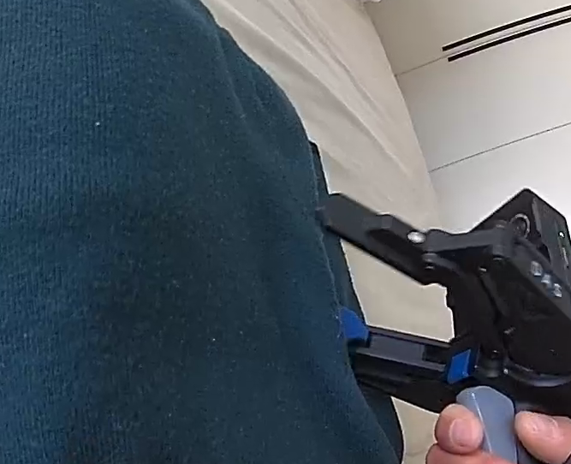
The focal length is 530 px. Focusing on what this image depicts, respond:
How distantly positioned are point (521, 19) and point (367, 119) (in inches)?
67.63

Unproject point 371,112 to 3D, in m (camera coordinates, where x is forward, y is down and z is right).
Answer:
(0.815, -0.192, 0.133)

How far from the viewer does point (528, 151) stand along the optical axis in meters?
1.843

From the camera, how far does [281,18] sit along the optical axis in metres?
0.563

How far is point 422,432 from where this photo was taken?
469 millimetres

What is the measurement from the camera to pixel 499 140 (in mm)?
1913

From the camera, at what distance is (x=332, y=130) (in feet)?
1.807

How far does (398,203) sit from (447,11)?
6.092 feet

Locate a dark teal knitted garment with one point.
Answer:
(151, 228)

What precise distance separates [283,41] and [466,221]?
152.2cm

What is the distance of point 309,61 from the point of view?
598 mm

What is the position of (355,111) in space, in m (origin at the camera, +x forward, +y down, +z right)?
(0.693, -0.164, 0.092)

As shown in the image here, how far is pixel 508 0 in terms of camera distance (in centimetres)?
205.1

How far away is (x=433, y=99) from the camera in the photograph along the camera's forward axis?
82.93 inches
